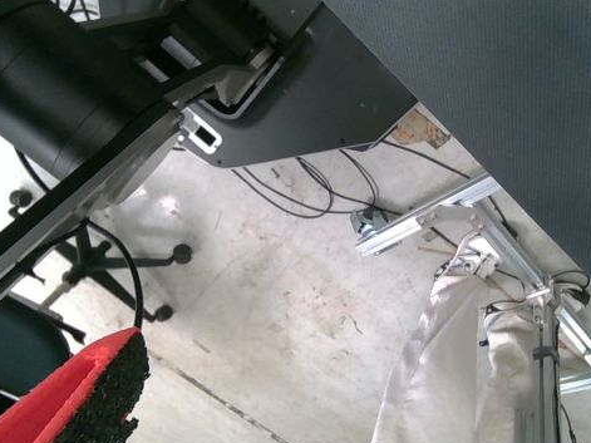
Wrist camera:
Q1. Is point (25, 225) located more distant from the camera compared to point (536, 274)?
A1. no

Q2. How far away does point (254, 77) sit from the point where this was shot? (in inches)
A2. about 32.5 in

Q3. Compare the depth of point (213, 341) and point (405, 260). Which is farther?
A3. point (213, 341)

Q4. Quick one: depth of point (571, 284)? (in inches)
A4. about 50.0 in

Q5. From this vantage point, how far off is point (590, 175)? (in inches)
A5. about 6.5 in

